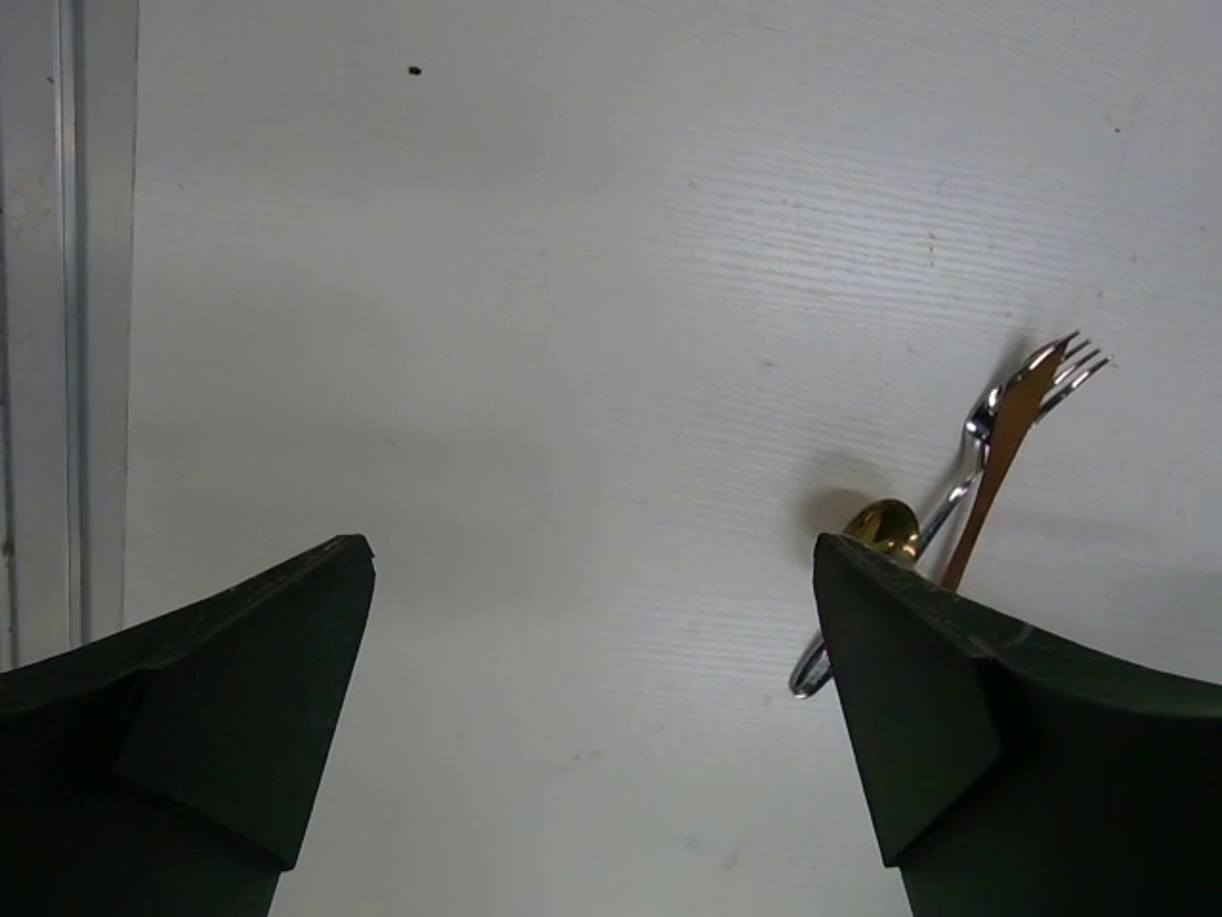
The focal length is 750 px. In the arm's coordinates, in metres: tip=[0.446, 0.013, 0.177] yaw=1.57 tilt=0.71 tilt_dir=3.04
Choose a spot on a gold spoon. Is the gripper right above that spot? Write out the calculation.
Gold spoon: pixel (881, 528)
Going straight down, the gripper lands at: (567, 439)
Gap right in the picture ≈ 0.127 m
Gap up in the picture ≈ -0.036 m
Picture right, in the arm's axes = (cos(yaw), sin(yaw)) = (cos(1.57), sin(1.57)) = (0.001, 1.000)
Picture up, in the arm's axes = (-sin(yaw), cos(yaw)) = (-1.000, 0.001)
Move = gap right × picture right + gap up × picture up = 0.127 × (0.001, 1.000) + (-0.036) × (-1.000, 0.001) = (0.036, 0.127) m
Target = tip + move = (0.446, 0.013) + (0.036, 0.127) = (0.482, 0.140) m
Distance to move = √(0.036² + 0.127²) = 0.132 m
Lined up (within 0.02 m)? 0.132 ≥ 0.02, so no
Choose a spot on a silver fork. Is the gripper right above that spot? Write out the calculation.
Silver fork: pixel (974, 432)
Going straight down, the gripper lands at: (567, 439)
Gap right in the picture ≈ 0.175 m
Gap up in the picture ≈ 0.000 m
Picture right, in the arm's axes = (cos(yaw), sin(yaw)) = (cos(1.57), sin(1.57)) = (0.001, 1.000)
Picture up, in the arm's axes = (-sin(yaw), cos(yaw)) = (-1.000, 0.001)
Move = gap right × picture right + gap up × picture up = 0.175 × (0.001, 1.000) + 0.000 × (-1.000, 0.001) = (0.000, 0.175) m
Target = tip + move = (0.446, 0.013) + (0.000, 0.175) = (0.446, 0.188) m
Distance to move = √(0.000² + 0.175²) = 0.175 m
Lined up (within 0.02 m)? 0.175 ≥ 0.02, so no
